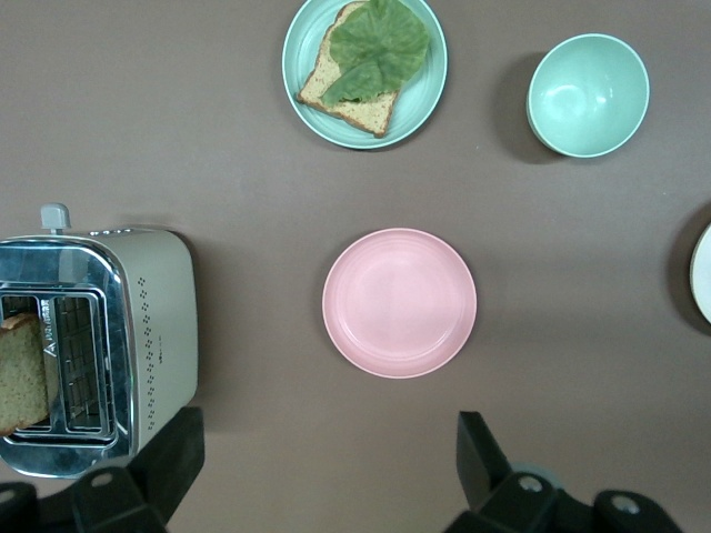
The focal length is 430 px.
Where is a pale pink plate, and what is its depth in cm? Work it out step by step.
Location: (400, 303)
Opposite edges: (322, 303), (477, 303)
Size in pixels = 477 - 322 = 155 px
True size ≈ 20.2 cm
Distance from the camera = focal length · true size / size in pixels = 430 · 20.2 / 155 = 56.0 cm
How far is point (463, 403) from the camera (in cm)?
59.7
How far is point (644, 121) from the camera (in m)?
0.535
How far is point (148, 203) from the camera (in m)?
0.573
